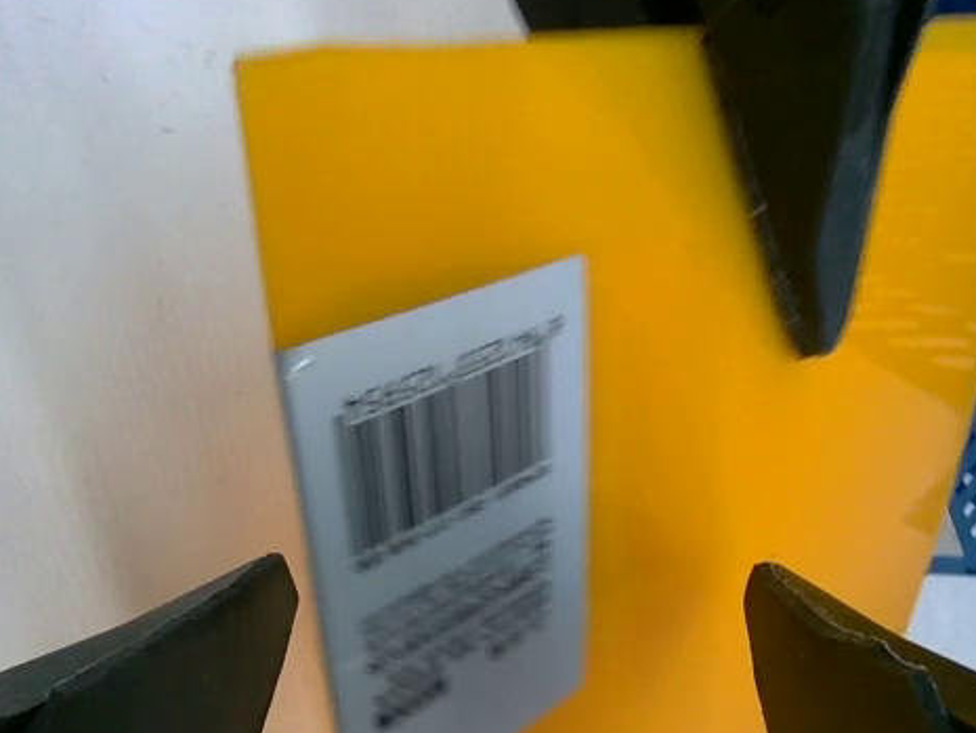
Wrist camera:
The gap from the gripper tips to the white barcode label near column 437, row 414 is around 5 cm.
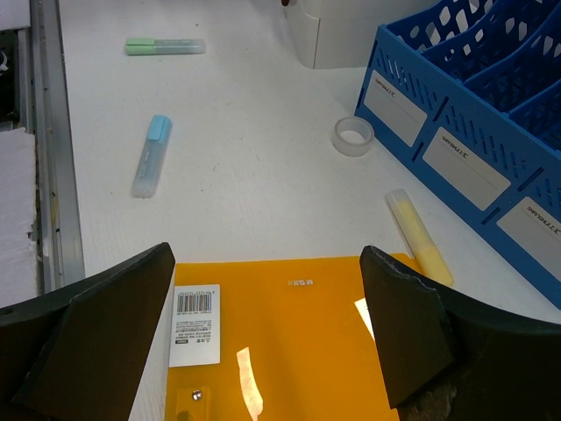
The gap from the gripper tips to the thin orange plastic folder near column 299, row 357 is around 19 cm.
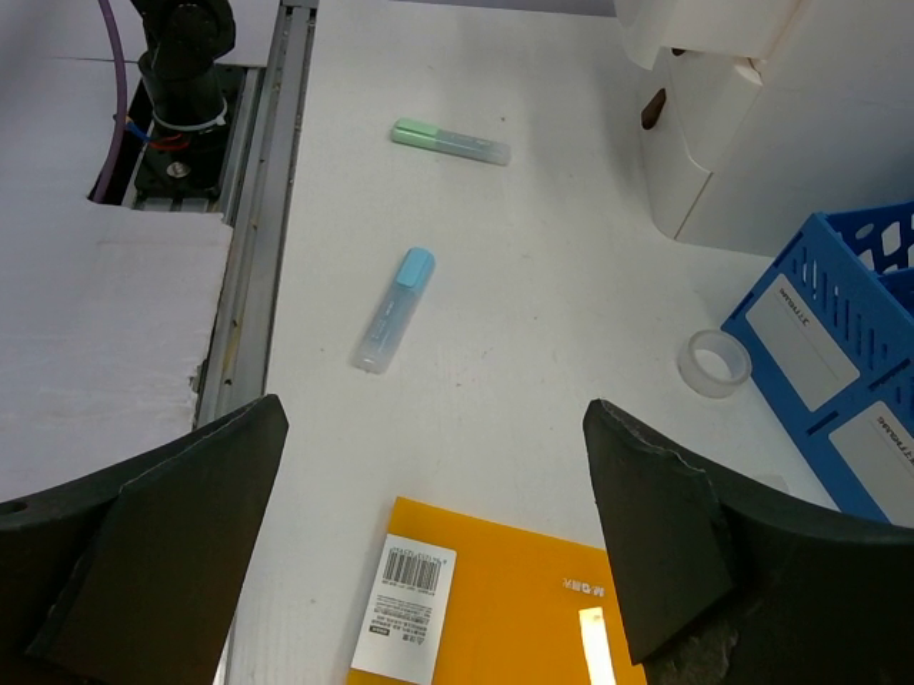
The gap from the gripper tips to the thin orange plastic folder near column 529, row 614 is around 22 cm.
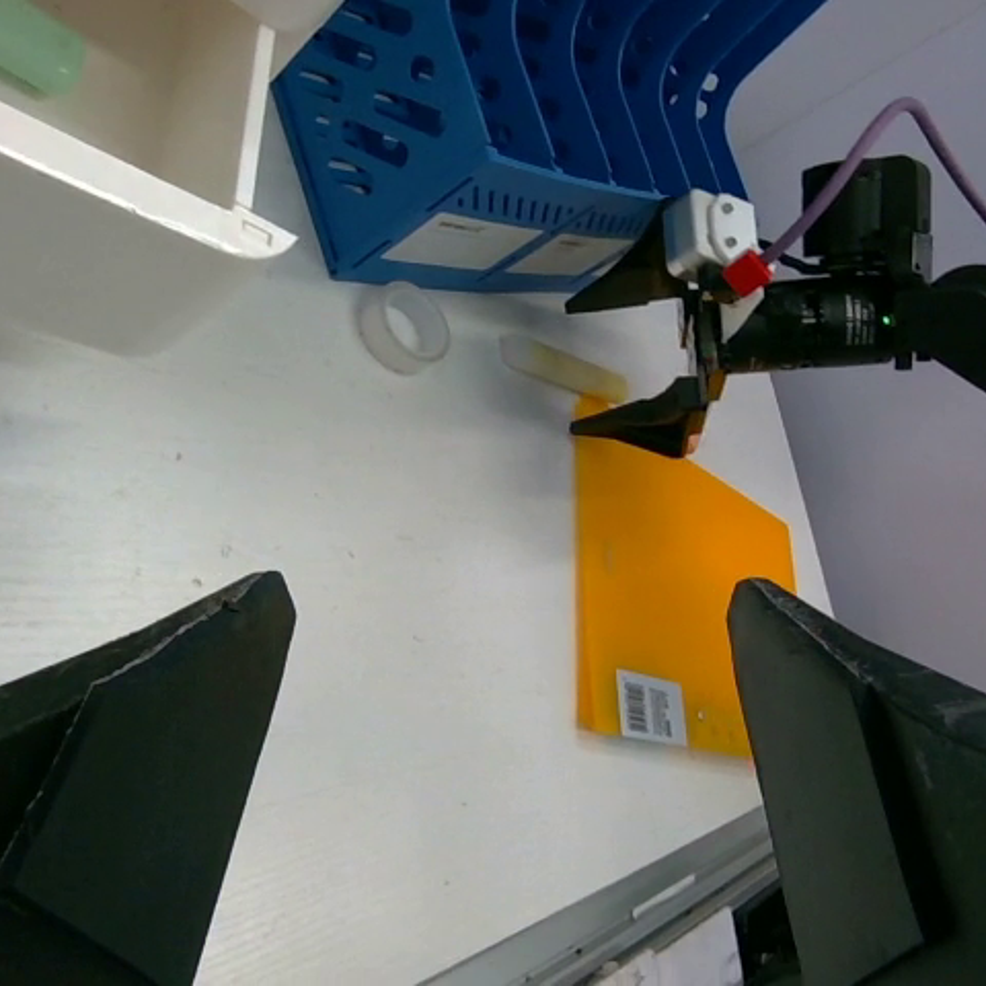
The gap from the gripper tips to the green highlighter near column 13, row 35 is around 24 cm.
